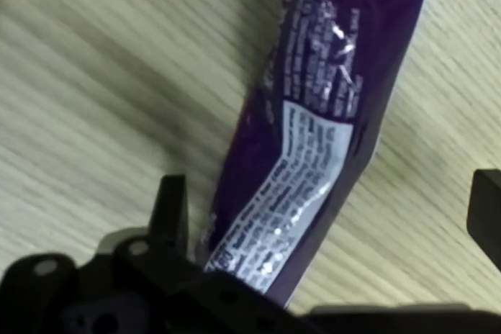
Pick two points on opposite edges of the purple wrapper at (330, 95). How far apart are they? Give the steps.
Actual size ≈ 3.5 cm
Edge pixels: (260, 79), (386, 108)
Apparent size = √((386 - 260)² + (108 - 79)²) = 129 px
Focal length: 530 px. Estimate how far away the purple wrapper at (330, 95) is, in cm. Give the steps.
Depth = focal length × actual size / apparent size = 530 × 3.5 / 129 = 14.4 cm
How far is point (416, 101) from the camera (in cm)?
17.3
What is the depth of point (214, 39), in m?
0.153
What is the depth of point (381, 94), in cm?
13.8
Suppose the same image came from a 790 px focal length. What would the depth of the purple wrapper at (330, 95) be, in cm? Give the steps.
Depth = focal length × actual size / apparent size = 790 × 3.5 / 129 = 21.4 cm
